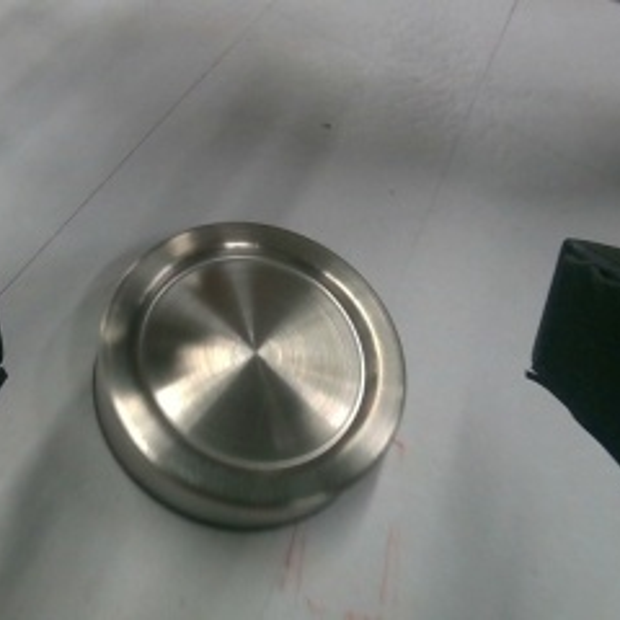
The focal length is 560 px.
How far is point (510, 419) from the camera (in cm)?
15.6
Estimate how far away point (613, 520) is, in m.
0.15
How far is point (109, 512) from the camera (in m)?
0.12
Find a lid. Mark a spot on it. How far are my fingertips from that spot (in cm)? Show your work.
Where the fingertips would meet: at (257, 286), depth ≈ 10.8 cm
Lid: at (249, 362), depth ≈ 12.9 cm
Ahead = object depth − fingertip depth = 12.9 − 10.8 = 2.1 cm
Right of the fingertips ≈ -0.1 cm
Down from the fingertips ≈ 1.7 cm
Straight-line distance = √(ahead² + right² + down²) = √(2.1² + (-0.1)² + 1.7²) = 2.7 cm
